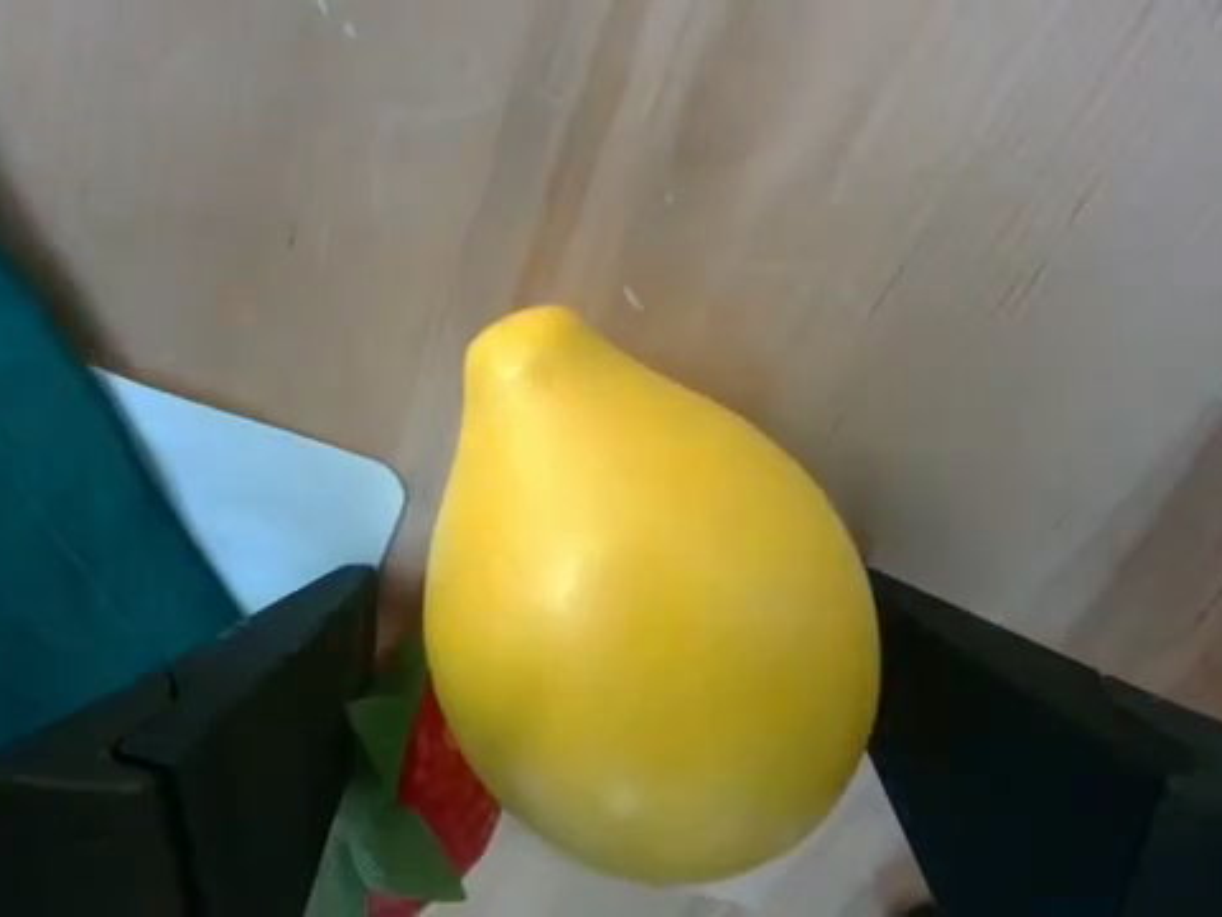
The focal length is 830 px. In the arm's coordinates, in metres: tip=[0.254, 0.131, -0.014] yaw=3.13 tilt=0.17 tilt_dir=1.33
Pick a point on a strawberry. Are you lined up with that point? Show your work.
Strawberry: at (449, 793)
Where the gripper would land: (624, 609)
Gap right in the image ≈ -0.022 m
Gap up in the image ≈ -0.017 m
Image right, in the arm's axes = (cos(yaw), sin(yaw)) = (cos(3.13), sin(3.13)) = (-1.000, 0.012)
Image up, in the arm's axes = (-sin(yaw), cos(yaw)) = (-0.012, -1.000)
Move = gap right * image right + gap up * image up = -0.022 * (-1.000, 0.012) + (-0.017) * (-0.012, -1.000) = (0.022, 0.017) m
Goal = tip + move = (0.254, 0.131) + (0.022, 0.017) = (0.276, 0.148) m
Distance to move = sqrt(0.022^2 + 0.017^2) = 0.028 m
Lined up (within 0.02 m)? 0.028 >= 0.02, so no
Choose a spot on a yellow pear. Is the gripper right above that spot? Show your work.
Yellow pear: at (645, 638)
Where the gripper would land: (624, 609)
Gap right in the image ≈ 0.000 m
Gap up in the image ≈ 0.020 m, ignoring height (the point only appears below the landing spot because of the viewpoint)
Image right, in the arm's axes = (cos(yaw), sin(yaw)) = (cos(3.13), sin(3.13)) = (-1.000, 0.012)
Image up, in the arm's axes = (-sin(yaw), cos(yaw)) = (-0.012, -1.000)
Move = gap right * image right + gap up * image up = 0.000 * (-1.000, 0.012) + 0.020 * (-0.012, -1.000) = (0.000, -0.020) m
Goal = tip + move = (0.254, 0.131) + (0.000, -0.020) = (0.254, 0.111) m
Distance to move = sqrt(0.000^2 + (-0.020)^2) = 0.02000 m
Lined up (within 0.02 m)? 0.02000 >= 0.02, so no
